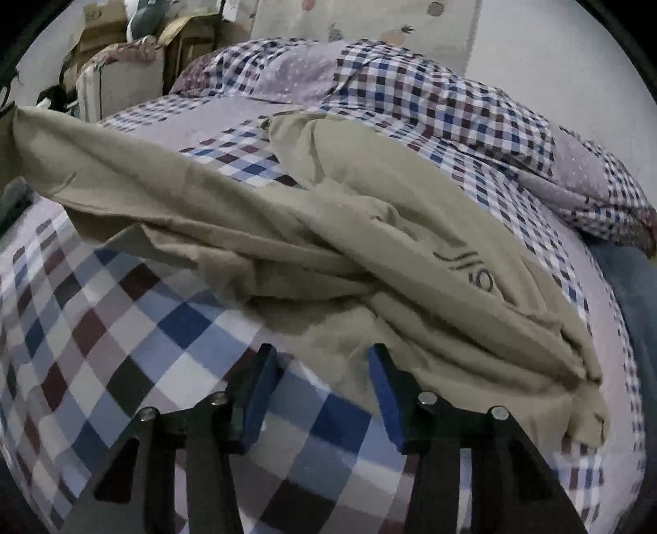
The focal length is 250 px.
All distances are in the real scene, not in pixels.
Query: Work out how far the spot at pixel (264, 73) is from the spot at pixel (196, 415). Roughly is fine. Say it as you would aloud.
Result: Eighty-eight centimetres.
Query: what is distance of the spot at pixel (446, 484) to the camera
Roughly is fine. Say it as you would aloud.
Result: Four centimetres.
Query: What's the distance to the spot at pixel (185, 91) from the camera position? Roughly is fine. Say it as you would aloud.
Result: Sixty-three centimetres.
Query: Quick one: the spot at pixel (290, 93) nearer the lens than the spot at pixel (196, 415)? True or false?
Result: False.
Query: Please report the distance between the lens and the spot at pixel (264, 73). Roughly is fine. Say it as you would aloud.
Result: Fifty-seven centimetres.
Query: Please compute the straight-line distance between the spot at pixel (185, 91) and the spot at pixel (247, 386). Roughly is fine. Say it as you would aloud.
Result: One hundred six centimetres.
